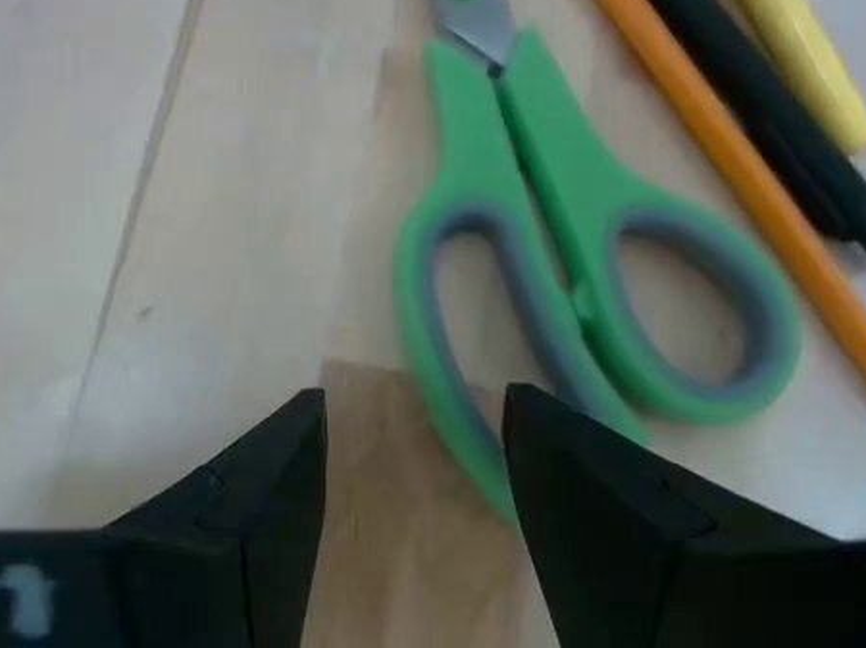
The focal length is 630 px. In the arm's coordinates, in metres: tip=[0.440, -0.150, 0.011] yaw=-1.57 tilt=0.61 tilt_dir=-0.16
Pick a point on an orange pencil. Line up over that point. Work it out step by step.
Orange pencil: pixel (859, 333)
Going straight down, the gripper lands at: (412, 422)
Offset right in the picture ≈ 0.093 m
Offset up in the picture ≈ 0.018 m
Picture right, in the arm's axes = (cos(yaw), sin(yaw)) = (cos(-1.57), sin(-1.57)) = (0.001, -1.000)
Picture up, in the arm's axes = (-sin(yaw), cos(yaw)) = (1.000, 0.001)
Move = offset right × picture right + offset up × picture up = 0.093 × (0.001, -1.000) + 0.018 × (1.000, 0.001) = (0.018, -0.093) m
Goal = tip + move = (0.440, -0.150) + (0.018, -0.093) = (0.458, -0.243) m
Length of the move = √(0.018² + (-0.093)²) = 0.095 m
Lined up before moving (within 0.02 m)? 0.095 ≥ 0.02, so no
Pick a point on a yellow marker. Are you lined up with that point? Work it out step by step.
Yellow marker: pixel (791, 33)
Going straight down, the gripper lands at: (412, 422)
Offset right in the picture ≈ 0.084 m
Offset up in the picture ≈ 0.085 m
Picture right, in the arm's axes = (cos(yaw), sin(yaw)) = (cos(-1.57), sin(-1.57)) = (0.001, -1.000)
Picture up, in the arm's axes = (-sin(yaw), cos(yaw)) = (1.000, 0.001)
Move = offset right × picture right + offset up × picture up = 0.084 × (0.001, -1.000) + 0.085 × (1.000, 0.001) = (0.085, -0.084) m
Goal = tip + move = (0.440, -0.150) + (0.085, -0.084) = (0.525, -0.234) m
Length of the move = √(0.085² + (-0.084)²) = 0.120 m
Lined up (within 0.02 m)? 0.120 ≥ 0.02, so no
